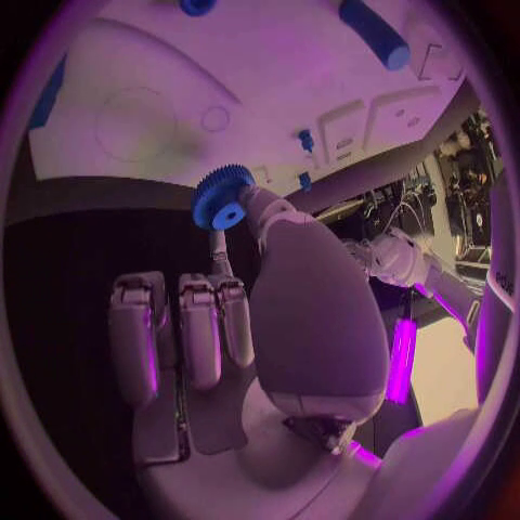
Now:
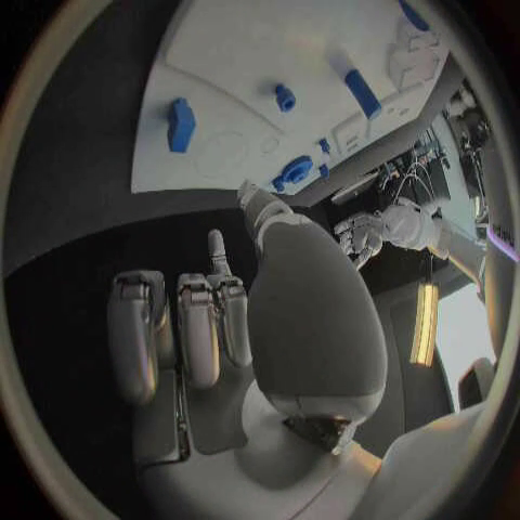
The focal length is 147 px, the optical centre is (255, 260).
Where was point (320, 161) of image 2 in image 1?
[301, 167]
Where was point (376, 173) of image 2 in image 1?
[362, 200]
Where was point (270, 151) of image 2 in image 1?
[220, 131]
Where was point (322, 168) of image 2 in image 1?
[303, 177]
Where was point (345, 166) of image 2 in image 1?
[332, 181]
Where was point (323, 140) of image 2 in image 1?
[305, 131]
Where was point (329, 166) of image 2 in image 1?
[313, 177]
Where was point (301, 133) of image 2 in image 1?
[270, 111]
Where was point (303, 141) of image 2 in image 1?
[275, 126]
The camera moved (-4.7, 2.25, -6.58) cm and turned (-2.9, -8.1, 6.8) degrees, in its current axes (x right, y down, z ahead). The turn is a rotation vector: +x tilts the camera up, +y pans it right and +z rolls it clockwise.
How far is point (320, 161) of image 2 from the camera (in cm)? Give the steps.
In image 1: (301, 167)
Lens distortion: too large to triangulate
Estimated depth ~ 26.5 cm
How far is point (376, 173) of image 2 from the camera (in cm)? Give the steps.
In image 1: (362, 200)
Lens distortion: too large to triangulate
Estimated depth ~ 111.6 cm
